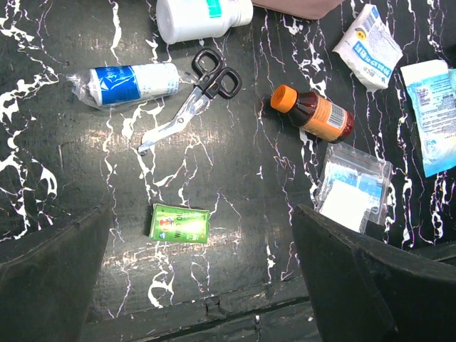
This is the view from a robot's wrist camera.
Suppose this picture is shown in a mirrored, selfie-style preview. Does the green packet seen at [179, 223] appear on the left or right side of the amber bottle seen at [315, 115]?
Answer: right
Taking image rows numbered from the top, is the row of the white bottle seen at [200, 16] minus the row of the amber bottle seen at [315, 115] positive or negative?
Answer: negative
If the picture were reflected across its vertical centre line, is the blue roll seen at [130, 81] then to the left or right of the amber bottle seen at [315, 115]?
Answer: right
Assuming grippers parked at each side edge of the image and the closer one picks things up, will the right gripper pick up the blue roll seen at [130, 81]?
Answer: no
